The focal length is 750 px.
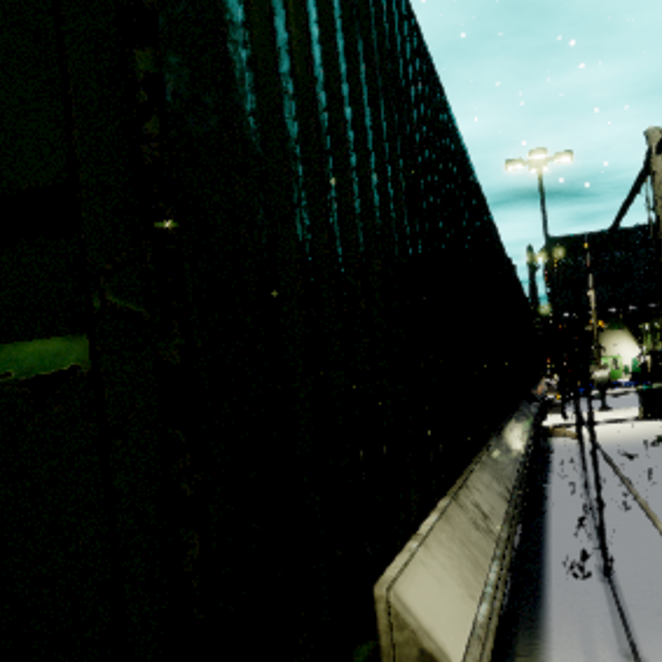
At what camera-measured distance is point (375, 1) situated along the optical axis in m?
3.05

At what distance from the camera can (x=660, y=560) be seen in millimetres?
8034

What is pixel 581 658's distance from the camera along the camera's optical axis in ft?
17.4

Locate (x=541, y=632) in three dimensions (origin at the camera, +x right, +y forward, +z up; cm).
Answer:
(174, 580, -248)

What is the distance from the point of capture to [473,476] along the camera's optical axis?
147 inches

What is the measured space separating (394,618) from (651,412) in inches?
1020

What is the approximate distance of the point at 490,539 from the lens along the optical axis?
9.89 feet

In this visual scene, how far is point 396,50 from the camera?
10.9ft

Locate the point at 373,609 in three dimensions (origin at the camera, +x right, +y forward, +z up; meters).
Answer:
(0.12, 1.87, -0.72)

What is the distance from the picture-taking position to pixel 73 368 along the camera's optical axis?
3.60ft

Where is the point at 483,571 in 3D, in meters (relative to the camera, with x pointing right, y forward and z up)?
(0.55, 2.57, -0.87)

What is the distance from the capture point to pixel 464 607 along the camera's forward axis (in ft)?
7.04

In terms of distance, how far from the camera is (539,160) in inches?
1082

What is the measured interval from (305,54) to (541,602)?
595 centimetres
